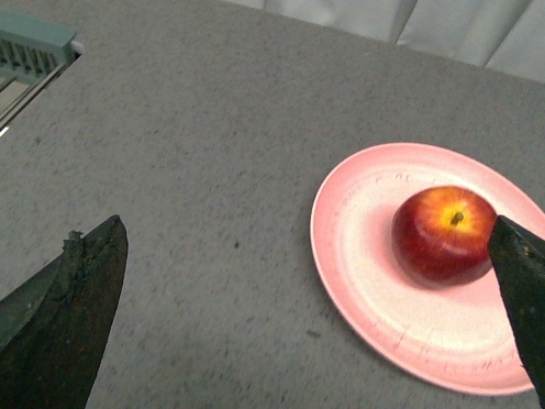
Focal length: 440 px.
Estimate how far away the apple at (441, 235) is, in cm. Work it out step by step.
Real size ≈ 7.6 cm
Opposite edges: (434, 283), (450, 185)
Size in the image = sqrt((450 - 434)^2 + (283 - 185)^2) = 99 px
Distance from the camera = focal length * real size / size in the image = 440 * 7.6 / 99 = 33.8 cm
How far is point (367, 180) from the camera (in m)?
0.42
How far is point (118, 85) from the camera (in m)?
0.51
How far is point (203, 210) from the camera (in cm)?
40.0
